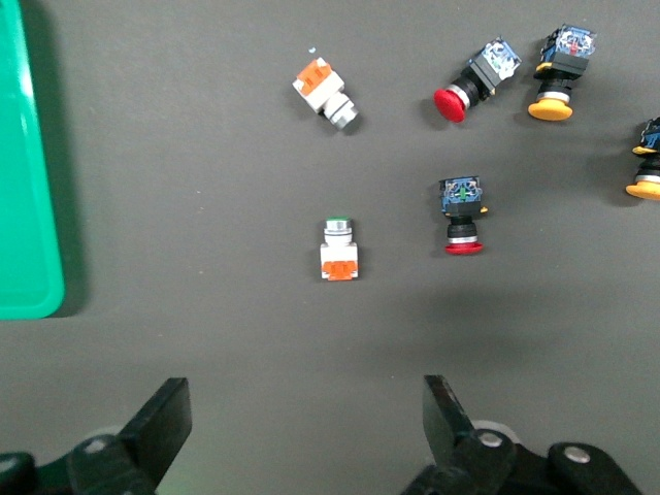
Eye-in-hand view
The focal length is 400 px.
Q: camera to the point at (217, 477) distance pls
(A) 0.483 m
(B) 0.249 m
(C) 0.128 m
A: A
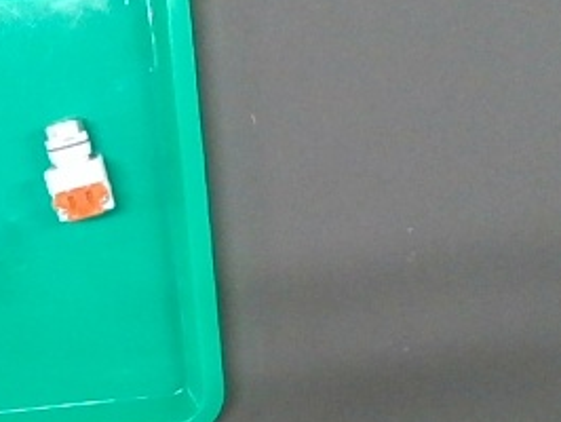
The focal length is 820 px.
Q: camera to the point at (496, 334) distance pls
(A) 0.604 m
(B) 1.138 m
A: A
